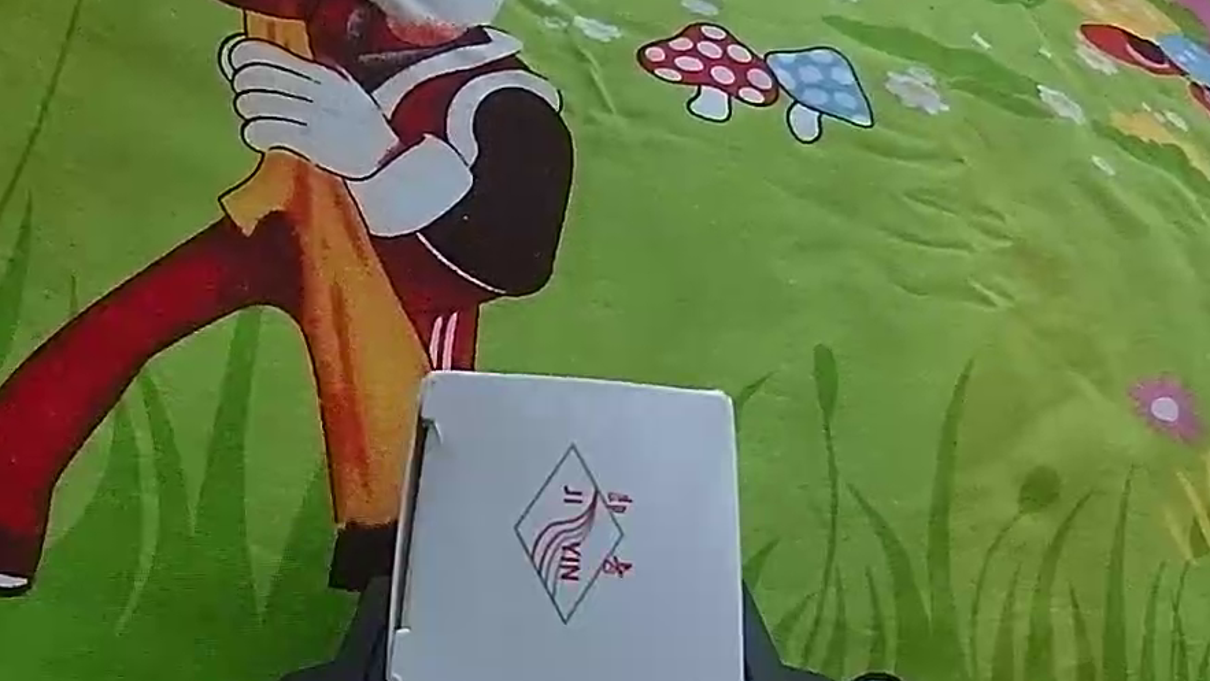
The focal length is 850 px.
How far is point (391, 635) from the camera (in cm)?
8.9
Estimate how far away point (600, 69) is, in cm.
20.3
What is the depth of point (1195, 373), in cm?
18.3
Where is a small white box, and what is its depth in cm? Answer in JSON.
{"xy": [570, 528], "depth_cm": 9.6}
